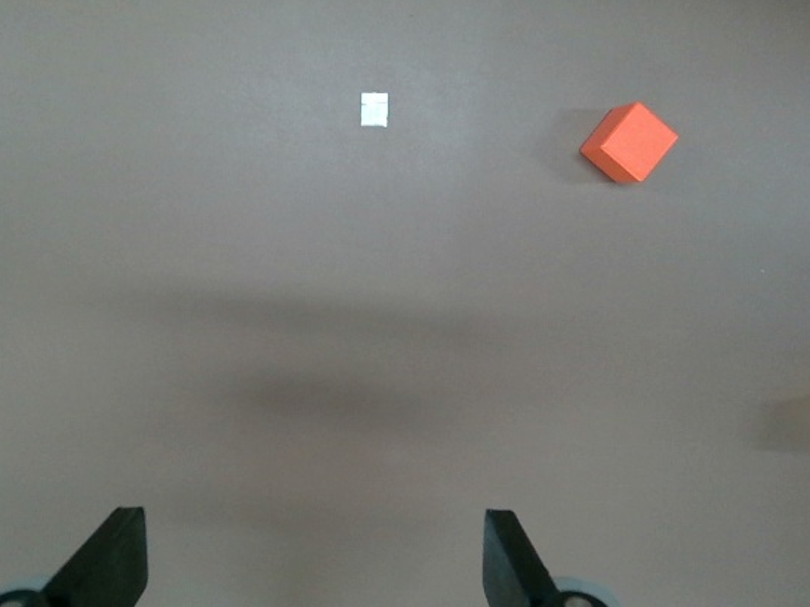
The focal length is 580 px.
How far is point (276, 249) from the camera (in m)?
0.550
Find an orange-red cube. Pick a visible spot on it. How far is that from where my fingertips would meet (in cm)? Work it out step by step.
Where the fingertips would meet: pixel (316, 522), depth ≈ 16.4 cm
Orange-red cube: pixel (633, 139), depth ≈ 48.9 cm
Ahead = object depth − fingertip depth = 48.9 − 16.4 = 32.5 cm
Right of the fingertips ≈ 25.1 cm
Down from the fingertips ≈ -20.4 cm
Distance = √(ahead² + right² + down²) = √(32.5² + 25.1² + (-20.4)²) = 45.9 cm
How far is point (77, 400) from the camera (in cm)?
57.8
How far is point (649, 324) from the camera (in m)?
0.571
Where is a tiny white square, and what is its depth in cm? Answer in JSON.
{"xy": [372, 99], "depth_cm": 52.4}
